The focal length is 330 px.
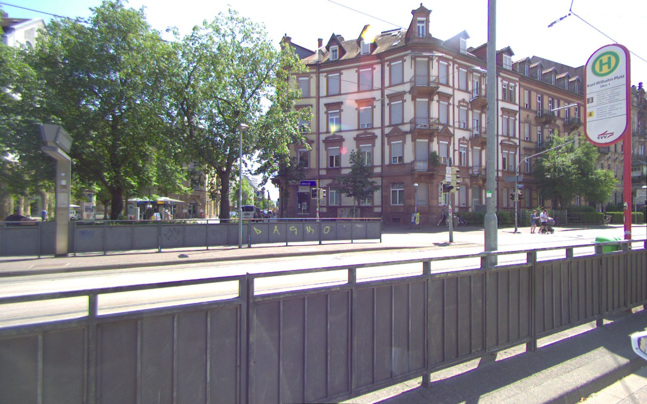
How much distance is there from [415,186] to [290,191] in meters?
12.6

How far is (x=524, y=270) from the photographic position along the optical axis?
801 centimetres

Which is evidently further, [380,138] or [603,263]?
[380,138]

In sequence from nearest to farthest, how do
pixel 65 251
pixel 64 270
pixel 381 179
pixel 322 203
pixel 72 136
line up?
pixel 64 270 → pixel 65 251 → pixel 72 136 → pixel 381 179 → pixel 322 203

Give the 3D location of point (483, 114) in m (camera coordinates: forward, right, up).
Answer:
(3.18, 1.51, 0.83)

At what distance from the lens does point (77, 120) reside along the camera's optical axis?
15467 mm

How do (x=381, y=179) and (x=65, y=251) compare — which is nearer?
(x=65, y=251)

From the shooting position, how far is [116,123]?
17636 millimetres

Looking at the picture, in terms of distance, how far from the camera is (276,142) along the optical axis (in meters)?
17.6

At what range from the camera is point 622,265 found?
14.4ft

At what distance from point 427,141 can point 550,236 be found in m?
14.9

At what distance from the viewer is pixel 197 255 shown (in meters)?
9.23

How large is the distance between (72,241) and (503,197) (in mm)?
37575

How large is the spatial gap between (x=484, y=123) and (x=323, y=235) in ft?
34.1

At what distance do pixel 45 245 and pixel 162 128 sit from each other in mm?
9124

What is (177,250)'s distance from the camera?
10253 millimetres

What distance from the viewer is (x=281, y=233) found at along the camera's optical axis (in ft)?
40.5

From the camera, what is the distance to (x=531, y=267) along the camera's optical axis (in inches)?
330

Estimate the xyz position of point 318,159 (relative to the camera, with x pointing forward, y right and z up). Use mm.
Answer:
(34363, -810, 4441)

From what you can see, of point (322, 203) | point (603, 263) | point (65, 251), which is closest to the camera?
point (603, 263)

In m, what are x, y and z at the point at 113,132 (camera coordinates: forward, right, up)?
(17.17, -11.02, 3.56)

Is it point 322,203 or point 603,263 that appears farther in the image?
point 322,203

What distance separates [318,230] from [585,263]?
988 centimetres
